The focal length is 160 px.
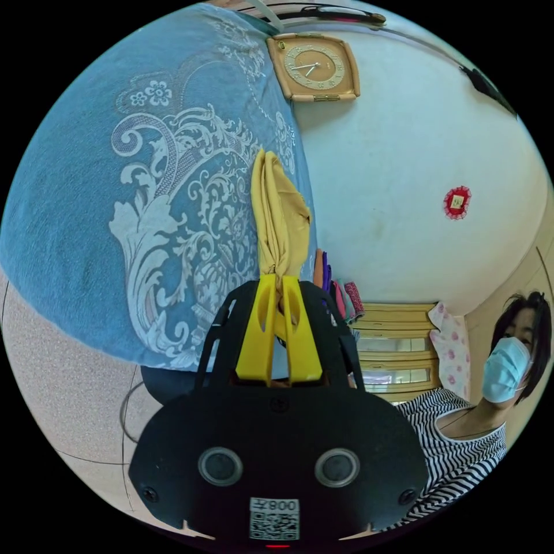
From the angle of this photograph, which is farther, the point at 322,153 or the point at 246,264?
the point at 322,153

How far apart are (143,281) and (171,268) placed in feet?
0.178

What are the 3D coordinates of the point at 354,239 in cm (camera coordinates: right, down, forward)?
(104.5, -59.2, 203.7)

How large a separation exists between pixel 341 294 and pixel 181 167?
8.863ft

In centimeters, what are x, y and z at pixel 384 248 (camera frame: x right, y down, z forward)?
(154.1, -49.6, 204.5)

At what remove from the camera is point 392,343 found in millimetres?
2920

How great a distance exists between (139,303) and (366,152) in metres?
1.857

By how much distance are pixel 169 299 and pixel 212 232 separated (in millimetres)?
170

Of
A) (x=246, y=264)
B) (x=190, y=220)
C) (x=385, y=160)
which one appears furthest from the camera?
(x=385, y=160)

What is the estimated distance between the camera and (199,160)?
256 millimetres

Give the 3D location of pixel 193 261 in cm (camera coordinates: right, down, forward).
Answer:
(-16.1, -3.9, 28.1)

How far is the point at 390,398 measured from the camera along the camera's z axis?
2.243 metres

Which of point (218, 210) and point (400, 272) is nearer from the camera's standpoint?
point (218, 210)

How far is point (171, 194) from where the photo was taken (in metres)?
0.213

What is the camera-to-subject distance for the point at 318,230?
2.036m

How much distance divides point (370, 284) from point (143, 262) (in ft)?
10.798

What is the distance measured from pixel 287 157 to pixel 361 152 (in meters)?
0.908

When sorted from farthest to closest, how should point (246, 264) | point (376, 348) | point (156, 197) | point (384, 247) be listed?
1. point (376, 348)
2. point (384, 247)
3. point (246, 264)
4. point (156, 197)

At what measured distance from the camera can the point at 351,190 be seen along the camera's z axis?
147.5 cm

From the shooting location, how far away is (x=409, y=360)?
98.79 inches

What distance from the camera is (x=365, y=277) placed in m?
2.684

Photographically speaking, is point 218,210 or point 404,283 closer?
point 218,210

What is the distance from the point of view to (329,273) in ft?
6.878
